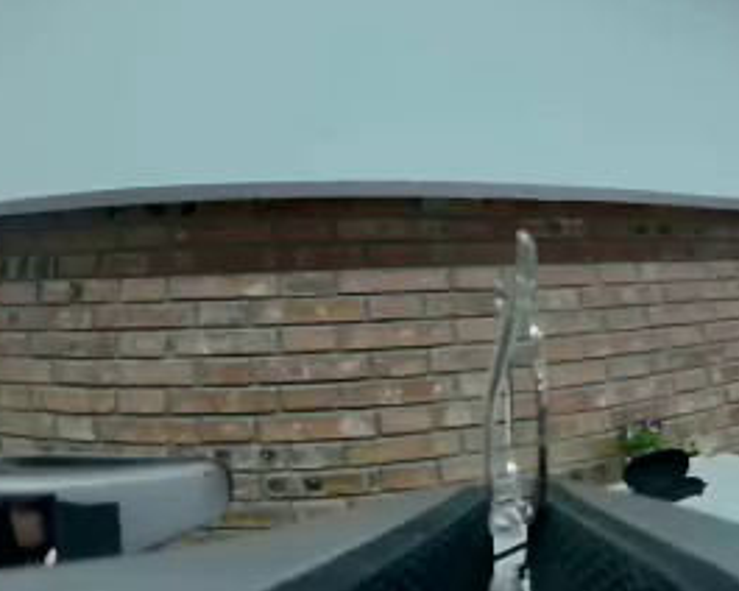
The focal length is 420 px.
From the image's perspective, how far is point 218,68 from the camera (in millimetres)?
826

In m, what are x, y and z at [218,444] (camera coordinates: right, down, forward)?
(-0.319, 0.304, 0.879)

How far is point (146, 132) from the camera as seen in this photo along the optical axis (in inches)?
32.08

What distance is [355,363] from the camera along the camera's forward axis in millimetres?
893

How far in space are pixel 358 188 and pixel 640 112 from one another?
68.6 centimetres

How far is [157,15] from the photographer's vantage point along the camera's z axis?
846mm

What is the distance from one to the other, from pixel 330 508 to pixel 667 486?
711 mm

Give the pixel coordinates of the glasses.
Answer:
(514,377)

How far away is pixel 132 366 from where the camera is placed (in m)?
0.907

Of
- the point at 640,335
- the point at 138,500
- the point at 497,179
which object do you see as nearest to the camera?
the point at 138,500

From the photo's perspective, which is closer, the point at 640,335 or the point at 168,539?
the point at 168,539

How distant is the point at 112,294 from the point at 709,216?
59.86 inches

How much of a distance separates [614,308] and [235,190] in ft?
2.880

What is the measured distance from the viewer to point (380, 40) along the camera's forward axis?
32.61 inches

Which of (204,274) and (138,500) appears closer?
(138,500)

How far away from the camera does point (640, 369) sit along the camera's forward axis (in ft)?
2.833

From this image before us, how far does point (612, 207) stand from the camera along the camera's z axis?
91.9 cm

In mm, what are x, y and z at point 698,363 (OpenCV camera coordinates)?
(828, 193, 857)
